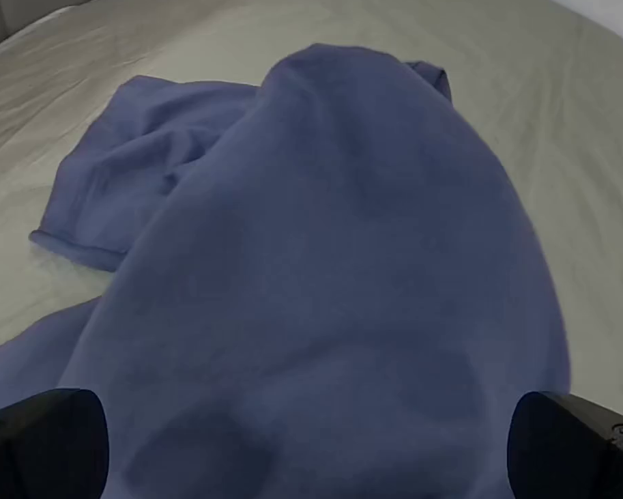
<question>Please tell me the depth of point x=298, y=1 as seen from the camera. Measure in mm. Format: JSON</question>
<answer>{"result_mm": 394}</answer>
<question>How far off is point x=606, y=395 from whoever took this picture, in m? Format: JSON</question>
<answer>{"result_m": 0.160}</answer>
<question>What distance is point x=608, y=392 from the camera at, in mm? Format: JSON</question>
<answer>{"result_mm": 161}</answer>
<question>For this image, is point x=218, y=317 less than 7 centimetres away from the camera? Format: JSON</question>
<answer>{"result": false}</answer>
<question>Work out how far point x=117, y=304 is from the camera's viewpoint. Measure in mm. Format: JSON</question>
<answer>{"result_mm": 139}</answer>
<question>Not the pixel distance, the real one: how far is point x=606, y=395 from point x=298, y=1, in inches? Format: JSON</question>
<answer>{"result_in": 18.6}</answer>
